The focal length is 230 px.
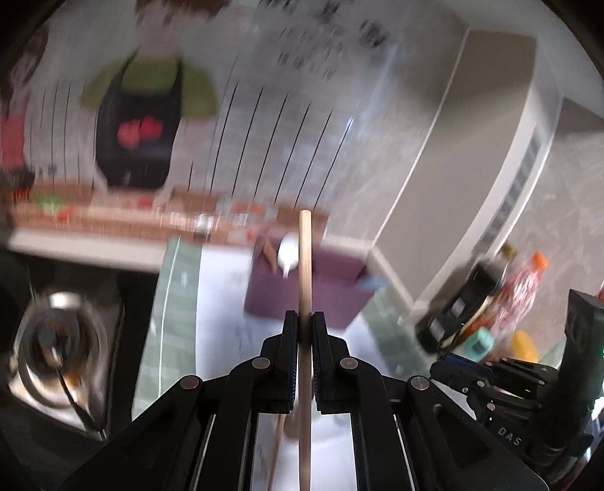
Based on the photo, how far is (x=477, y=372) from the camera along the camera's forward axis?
0.129 meters

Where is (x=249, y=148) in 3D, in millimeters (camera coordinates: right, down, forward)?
(-88, -177, 349)

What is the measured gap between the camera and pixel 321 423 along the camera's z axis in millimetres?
242

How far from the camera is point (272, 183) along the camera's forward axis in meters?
0.401

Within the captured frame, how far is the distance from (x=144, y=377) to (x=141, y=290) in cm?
14.9

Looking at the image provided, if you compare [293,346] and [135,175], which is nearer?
[293,346]

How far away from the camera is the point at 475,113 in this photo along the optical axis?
283mm

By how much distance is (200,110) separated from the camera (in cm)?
28.3

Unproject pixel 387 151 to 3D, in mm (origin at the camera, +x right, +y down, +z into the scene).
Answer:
(170, -208, 411)

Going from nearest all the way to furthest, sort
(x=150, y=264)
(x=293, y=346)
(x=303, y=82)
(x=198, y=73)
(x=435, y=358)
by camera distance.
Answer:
(x=293, y=346)
(x=198, y=73)
(x=303, y=82)
(x=150, y=264)
(x=435, y=358)

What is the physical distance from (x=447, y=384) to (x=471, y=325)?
31.5cm

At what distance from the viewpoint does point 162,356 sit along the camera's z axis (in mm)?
228

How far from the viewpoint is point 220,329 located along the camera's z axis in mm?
308

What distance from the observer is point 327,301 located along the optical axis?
1.091ft

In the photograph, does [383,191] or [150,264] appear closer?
[150,264]

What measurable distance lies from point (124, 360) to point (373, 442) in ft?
0.999

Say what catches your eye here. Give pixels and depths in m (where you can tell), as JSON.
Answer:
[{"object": "stove burner", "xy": [36, 386]}, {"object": "wooden chopstick", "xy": [304, 264], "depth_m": 0.140}, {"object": "purple utensil caddy", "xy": [277, 296], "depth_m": 0.320}]

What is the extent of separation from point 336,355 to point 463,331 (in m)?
0.432
